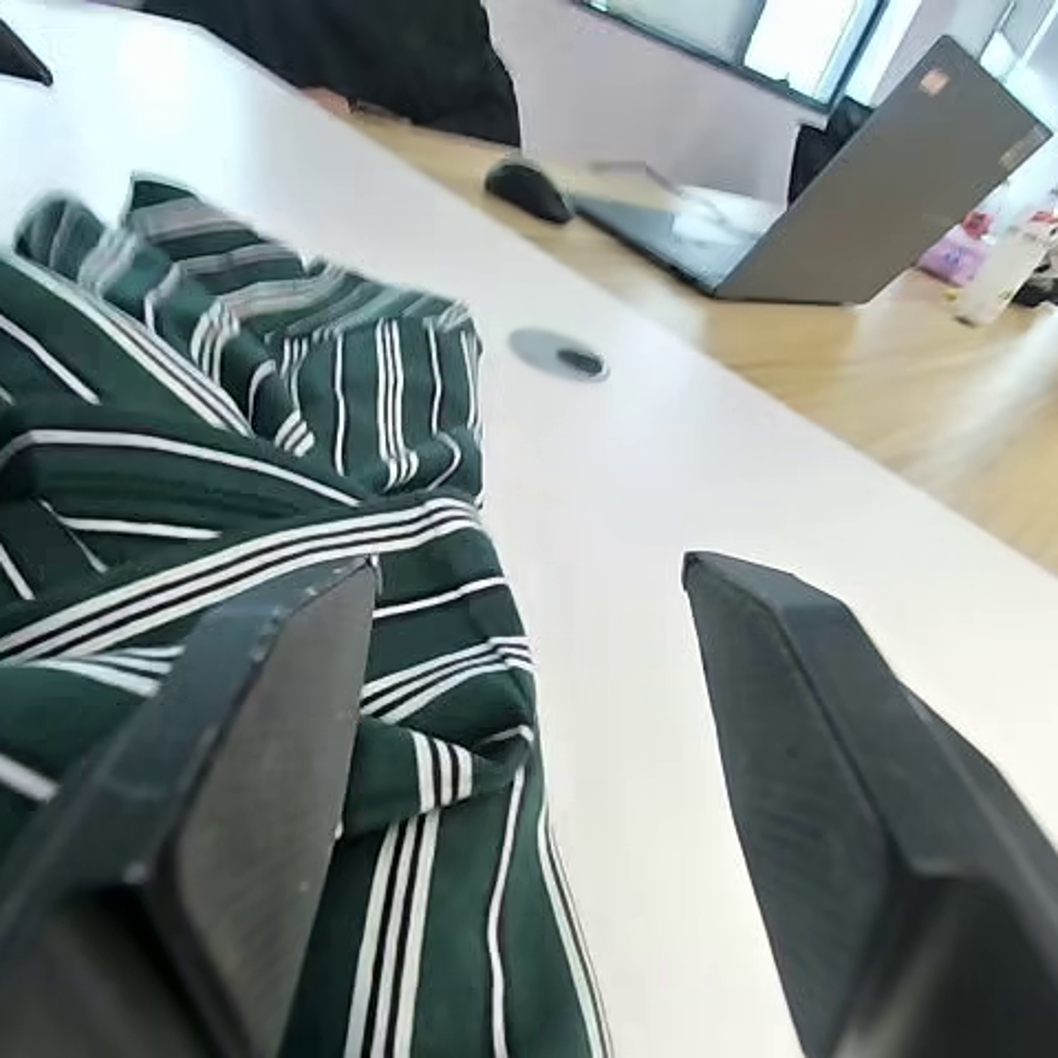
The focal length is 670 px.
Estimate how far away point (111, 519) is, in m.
0.165
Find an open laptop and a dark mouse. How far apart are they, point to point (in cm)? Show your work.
Open laptop: pixel (858, 208), depth ≈ 59.9 cm
Dark mouse: pixel (527, 190), depth ≈ 62.2 cm
Difference across the image ≈ 29.6 cm
Depth difference = 62.2 - 59.9 = 2.3 cm
Distance = √(difference across the image² + depth difference²) = √(29.6² + 2.3²) = 29.7 cm
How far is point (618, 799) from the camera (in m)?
0.165
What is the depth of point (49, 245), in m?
0.245
